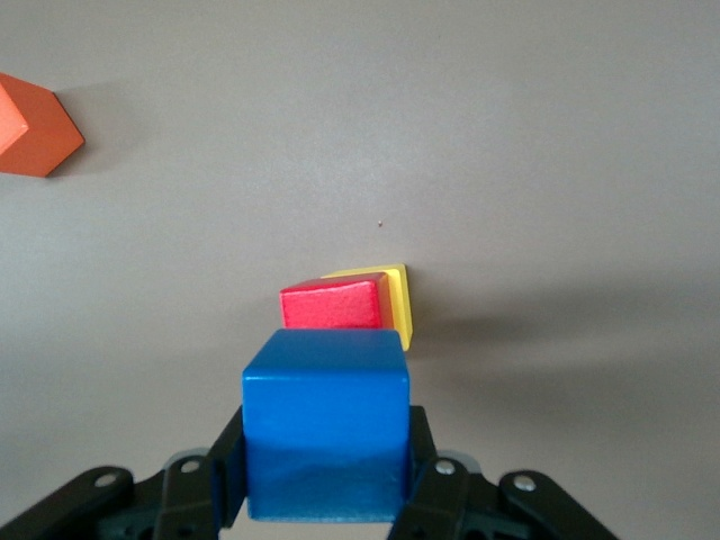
depth of the blue cube at (x=325, y=422)
=> 133 millimetres
Estimate depth: the spot at pixel (x=641, y=147).
=> 268 millimetres
the spot at pixel (x=671, y=432) further than 130 millimetres from cam
=> yes
Range to the spot at pixel (x=126, y=205)?
=> 334 millimetres
When you look at this photo, can you tell me which of the two, the spot at pixel (x=62, y=92) or the spot at pixel (x=338, y=331), is positioned farther away from the camera that took it?
=> the spot at pixel (x=62, y=92)
